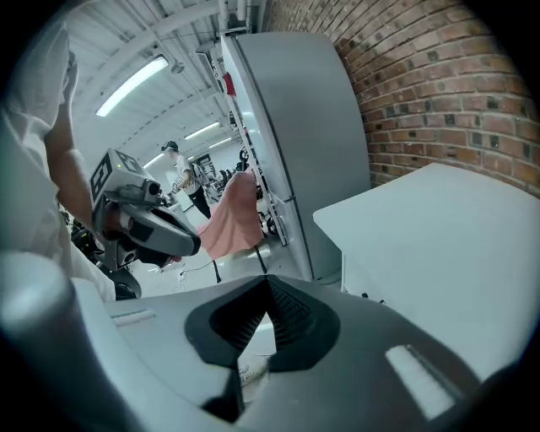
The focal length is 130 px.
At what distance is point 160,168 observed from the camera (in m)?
3.43

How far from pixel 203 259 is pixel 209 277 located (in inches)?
16.93

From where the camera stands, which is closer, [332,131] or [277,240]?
[332,131]

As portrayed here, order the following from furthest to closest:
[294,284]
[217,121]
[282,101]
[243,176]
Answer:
[217,121] → [243,176] → [282,101] → [294,284]

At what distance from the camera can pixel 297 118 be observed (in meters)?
0.46

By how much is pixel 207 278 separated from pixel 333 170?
5.060 feet

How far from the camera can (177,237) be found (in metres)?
0.12

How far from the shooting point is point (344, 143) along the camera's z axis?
1.714 feet

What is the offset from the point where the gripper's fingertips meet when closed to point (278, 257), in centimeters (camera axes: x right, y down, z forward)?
(10.2, 38.1, 113.0)

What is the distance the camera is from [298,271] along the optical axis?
3.304ft

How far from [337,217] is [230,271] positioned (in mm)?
1320

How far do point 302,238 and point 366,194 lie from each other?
453 mm

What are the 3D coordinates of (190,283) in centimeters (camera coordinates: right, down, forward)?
(-91.6, 81.4, 124.8)

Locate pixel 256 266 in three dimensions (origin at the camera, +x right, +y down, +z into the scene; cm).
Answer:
(-11.7, 52.2, 123.0)

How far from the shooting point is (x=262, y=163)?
0.76 meters

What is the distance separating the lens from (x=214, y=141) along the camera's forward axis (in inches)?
175.04

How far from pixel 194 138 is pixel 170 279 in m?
4.64

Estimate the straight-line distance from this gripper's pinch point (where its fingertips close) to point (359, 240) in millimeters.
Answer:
158

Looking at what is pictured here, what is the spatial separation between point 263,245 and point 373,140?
1.41 meters

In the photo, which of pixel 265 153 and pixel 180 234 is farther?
pixel 265 153

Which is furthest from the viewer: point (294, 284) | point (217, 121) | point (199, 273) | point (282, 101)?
point (217, 121)

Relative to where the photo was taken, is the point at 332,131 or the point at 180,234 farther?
the point at 332,131

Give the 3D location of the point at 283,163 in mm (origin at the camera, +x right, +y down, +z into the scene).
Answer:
(66, -220, 522)

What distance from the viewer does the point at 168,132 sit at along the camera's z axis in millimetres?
2888

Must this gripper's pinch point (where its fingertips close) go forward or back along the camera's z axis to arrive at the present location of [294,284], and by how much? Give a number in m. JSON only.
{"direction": "back", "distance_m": 0.019}

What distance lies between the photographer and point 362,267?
131 mm

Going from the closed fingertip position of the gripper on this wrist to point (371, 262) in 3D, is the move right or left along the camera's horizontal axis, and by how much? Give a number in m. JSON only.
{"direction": "right", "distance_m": 0.137}
